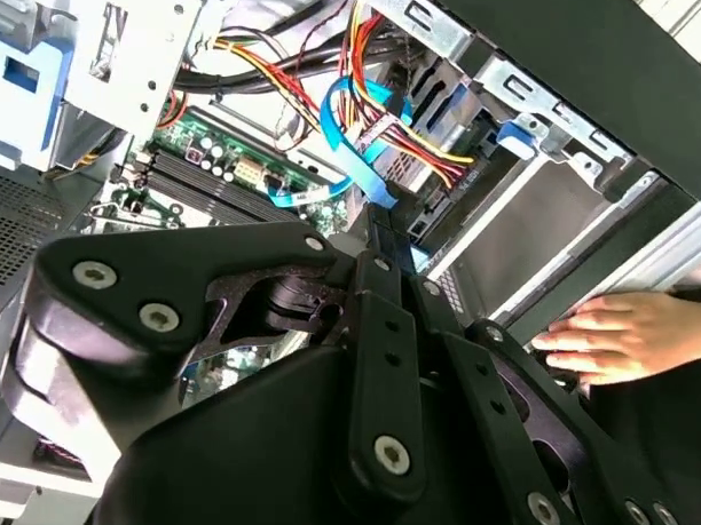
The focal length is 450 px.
The distance between the lens and the point at (558, 117) is 18 cm.
From the camera's viewpoint, the closer of the point at (451, 162) and the point at (456, 277) is the point at (451, 162).
Of the two, the point at (585, 145) and the point at (64, 300), the farther is the point at (585, 145).
Depth comparison of the point at (533, 309) and the point at (328, 287): the farther is the point at (533, 309).
The 3D distance between the point at (451, 162) and the point at (328, 287) comes to 11 cm.
